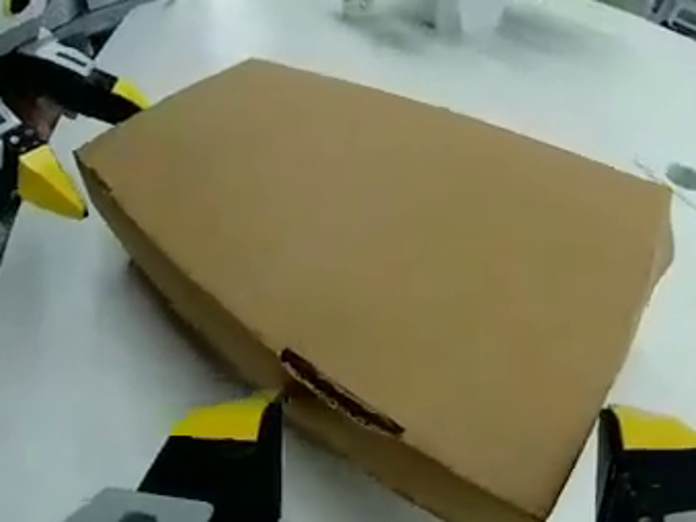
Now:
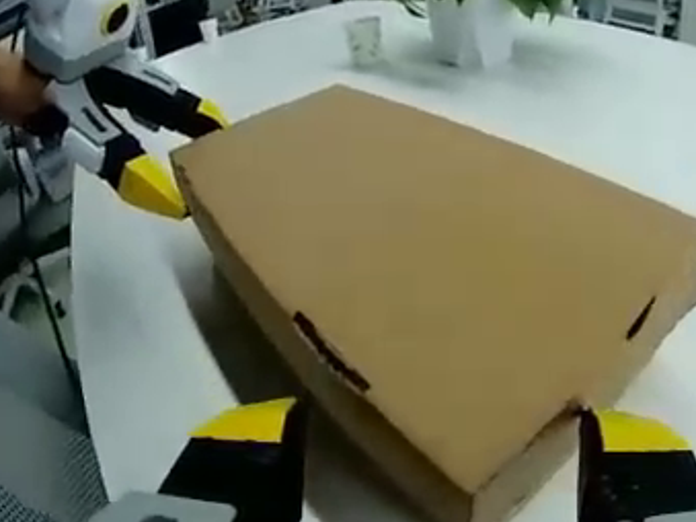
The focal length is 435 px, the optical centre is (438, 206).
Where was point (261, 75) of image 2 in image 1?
[266, 14]
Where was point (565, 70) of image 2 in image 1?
[543, 48]
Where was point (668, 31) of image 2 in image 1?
out of view
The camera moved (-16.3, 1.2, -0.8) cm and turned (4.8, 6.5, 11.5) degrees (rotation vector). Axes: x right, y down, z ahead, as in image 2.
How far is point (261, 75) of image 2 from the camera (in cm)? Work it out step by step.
Match in image 1: (266, 14)
Lens distortion: too large to triangulate
Estimated depth ≈ 77.4 cm
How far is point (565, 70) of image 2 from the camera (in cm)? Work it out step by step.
Match in image 1: (543, 48)
Lens distortion: too large to triangulate
Estimated depth ≈ 66.2 cm
